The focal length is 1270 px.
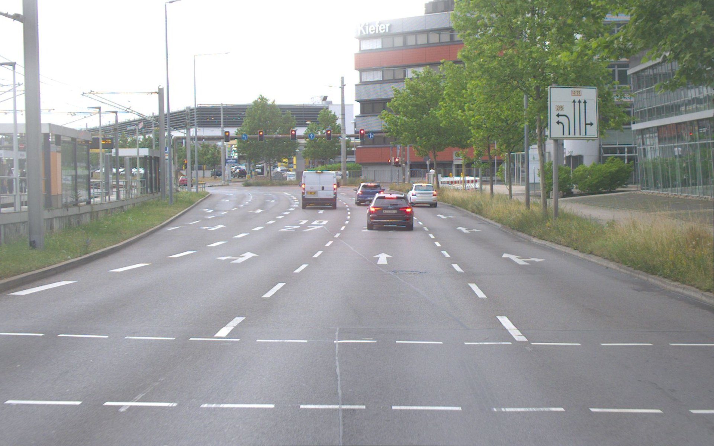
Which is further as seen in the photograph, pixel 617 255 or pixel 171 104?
pixel 171 104

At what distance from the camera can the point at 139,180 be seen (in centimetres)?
6442

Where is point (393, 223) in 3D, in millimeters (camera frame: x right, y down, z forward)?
(1466, 199, 48555)

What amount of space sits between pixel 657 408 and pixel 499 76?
3496cm

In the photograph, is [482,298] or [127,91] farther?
[127,91]

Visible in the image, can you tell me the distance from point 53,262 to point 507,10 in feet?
82.6

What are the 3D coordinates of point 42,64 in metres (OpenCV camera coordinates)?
(-7.08, -3.48, 28.88)

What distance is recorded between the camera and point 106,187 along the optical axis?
50796 millimetres

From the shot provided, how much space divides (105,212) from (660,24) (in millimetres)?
30997

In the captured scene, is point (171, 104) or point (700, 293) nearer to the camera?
point (700, 293)

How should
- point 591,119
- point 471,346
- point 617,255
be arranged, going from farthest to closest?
point 591,119
point 617,255
point 471,346

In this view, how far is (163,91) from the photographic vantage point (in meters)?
78.0

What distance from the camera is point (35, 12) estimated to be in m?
28.7

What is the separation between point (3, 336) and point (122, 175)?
4389cm

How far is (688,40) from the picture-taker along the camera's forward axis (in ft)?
67.8

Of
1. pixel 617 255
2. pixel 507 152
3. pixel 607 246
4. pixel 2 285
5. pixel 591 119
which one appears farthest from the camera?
pixel 507 152

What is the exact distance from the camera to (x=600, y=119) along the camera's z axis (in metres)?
42.7

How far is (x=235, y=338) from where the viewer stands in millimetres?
13587

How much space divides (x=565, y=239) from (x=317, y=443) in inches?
1134

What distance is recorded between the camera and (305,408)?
9.33 metres

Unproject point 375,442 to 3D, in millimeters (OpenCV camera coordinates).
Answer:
(127, 1395, 7976)

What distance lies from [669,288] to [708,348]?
824cm

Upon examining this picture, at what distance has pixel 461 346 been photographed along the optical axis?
1322 cm
